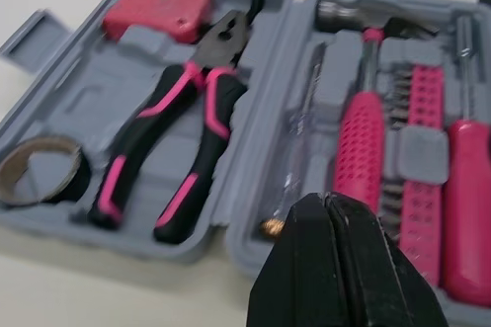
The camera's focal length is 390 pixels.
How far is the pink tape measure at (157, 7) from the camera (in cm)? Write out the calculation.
Physical size ≈ 6.3 cm
Edge pixels: (113, 5), (211, 10)
Size in pixels = √((211 - 113)² + (10 - 5)²) = 98 px
Distance = focal length · physical size / size in pixels = 390 · 6.3 / 98 = 25.1 cm
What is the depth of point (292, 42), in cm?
23.3
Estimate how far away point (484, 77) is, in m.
0.227
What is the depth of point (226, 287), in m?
0.164
